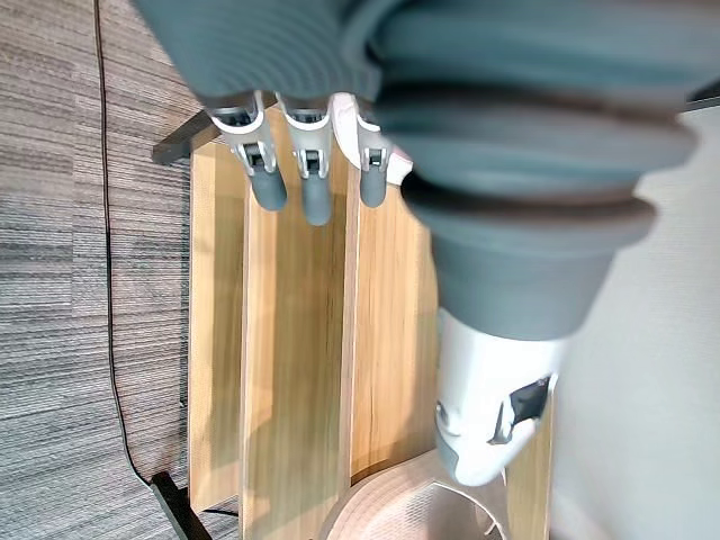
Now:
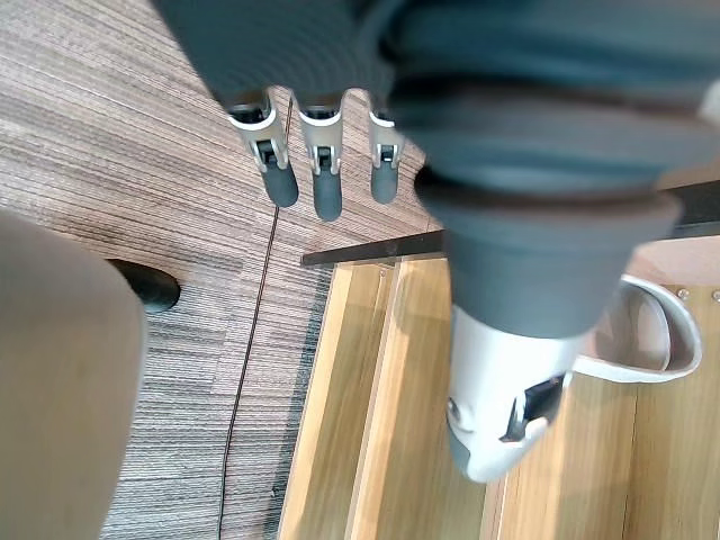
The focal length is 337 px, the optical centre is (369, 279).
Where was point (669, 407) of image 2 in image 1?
hidden
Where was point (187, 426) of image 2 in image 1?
[53, 355]
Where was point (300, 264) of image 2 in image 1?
[153, 160]
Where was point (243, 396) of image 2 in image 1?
[117, 315]
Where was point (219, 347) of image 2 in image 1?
[69, 264]
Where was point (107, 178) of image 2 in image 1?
out of view
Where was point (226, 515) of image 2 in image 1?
[131, 434]
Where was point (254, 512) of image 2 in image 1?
[164, 425]
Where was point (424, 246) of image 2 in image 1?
hidden
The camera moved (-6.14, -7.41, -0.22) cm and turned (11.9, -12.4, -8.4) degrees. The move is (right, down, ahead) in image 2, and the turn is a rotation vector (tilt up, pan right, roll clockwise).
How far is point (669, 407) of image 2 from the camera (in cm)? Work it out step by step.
Match in image 1: hidden, so can't triangulate
Depth ≈ 32.5 cm
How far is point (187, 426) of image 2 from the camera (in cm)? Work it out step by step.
Match in image 1: (53, 355)
Lens distortion: small
Without the rotation = (53, 355) rotated by (-11.9, 12.4, 8.4) degrees = (146, 376)
Shift in y = 376 − 426 = -50 px
Pixels from centre = 376 − 279 = 97 px
Depth = (focal length × move down − pixels from centre × move ahead) / shift = (337 × (-7.41) − 97 × (-0.22)) / (-50) = (-2497.17 − (-21.34)) / (-50) = -2475.83 / (-50) = 49.5 cm
